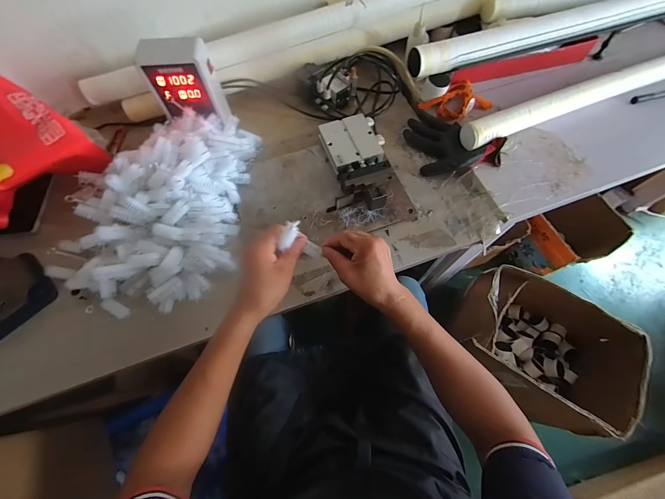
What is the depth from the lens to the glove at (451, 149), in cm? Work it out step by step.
Edge pixels: (402, 131), (500, 163)
True size parallel to the image plane: about 20.7 cm
Size in pixels = sqrt((500 - 402)^2 + (163 - 131)^2) = 103 px
Focal length: about 290 px
Distance from the camera = focal length * true size / size in pixels = 290 * 20.7 / 103 = 58.3 cm
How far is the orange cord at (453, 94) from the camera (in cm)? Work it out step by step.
Edge pixels: (418, 106), (492, 104)
True size parallel to the image plane: about 16.0 cm
Size in pixels = sqrt((492 - 418)^2 + (106 - 104)^2) = 74 px
Distance from the camera = focal length * true size / size in pixels = 290 * 16.0 / 74 = 62.7 cm
